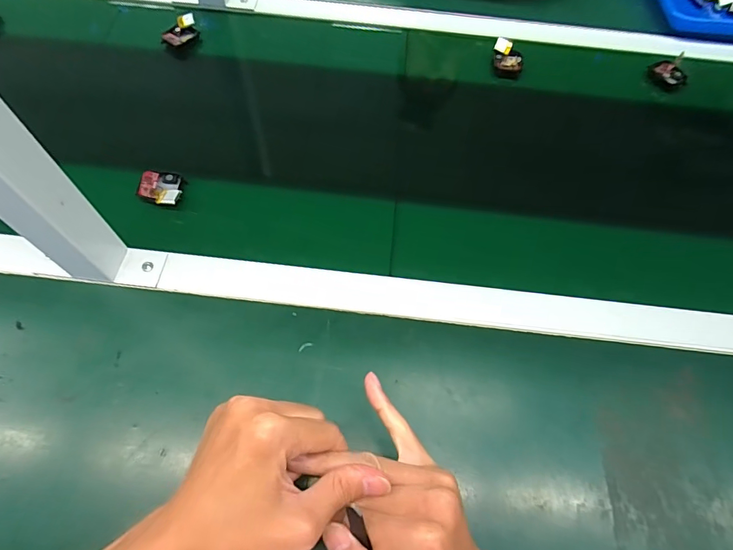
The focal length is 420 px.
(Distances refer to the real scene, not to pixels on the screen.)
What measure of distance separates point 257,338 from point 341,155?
3.097 ft

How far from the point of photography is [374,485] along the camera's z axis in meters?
0.26

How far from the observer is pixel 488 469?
1.129ft

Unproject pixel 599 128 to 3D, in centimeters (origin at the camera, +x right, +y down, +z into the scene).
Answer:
(65.7, -41.6, 121.1)

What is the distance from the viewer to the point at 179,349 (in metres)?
0.37

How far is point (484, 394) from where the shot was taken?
0.37 meters

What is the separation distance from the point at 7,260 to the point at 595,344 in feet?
2.31

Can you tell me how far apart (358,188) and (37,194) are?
3.458ft

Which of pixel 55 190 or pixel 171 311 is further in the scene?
pixel 171 311

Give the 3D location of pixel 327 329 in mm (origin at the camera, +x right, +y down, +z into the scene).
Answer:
(-37, 50, 385)

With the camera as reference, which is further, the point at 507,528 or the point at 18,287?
the point at 18,287

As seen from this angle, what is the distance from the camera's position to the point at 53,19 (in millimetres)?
565

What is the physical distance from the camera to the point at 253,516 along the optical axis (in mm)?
217

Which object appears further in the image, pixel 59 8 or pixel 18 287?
pixel 59 8

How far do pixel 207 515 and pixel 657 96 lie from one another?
702 millimetres

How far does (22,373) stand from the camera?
35.0cm

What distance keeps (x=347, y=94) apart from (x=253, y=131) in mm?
415

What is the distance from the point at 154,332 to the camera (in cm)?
37.3

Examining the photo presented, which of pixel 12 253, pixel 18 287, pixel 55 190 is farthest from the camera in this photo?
pixel 12 253

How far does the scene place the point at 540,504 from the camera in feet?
1.10

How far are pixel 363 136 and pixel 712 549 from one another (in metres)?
1.11

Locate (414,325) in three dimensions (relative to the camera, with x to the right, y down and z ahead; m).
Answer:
(0.044, 0.047, 0.395)

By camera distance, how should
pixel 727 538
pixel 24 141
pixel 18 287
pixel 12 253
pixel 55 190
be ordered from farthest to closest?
1. pixel 12 253
2. pixel 18 287
3. pixel 727 538
4. pixel 55 190
5. pixel 24 141
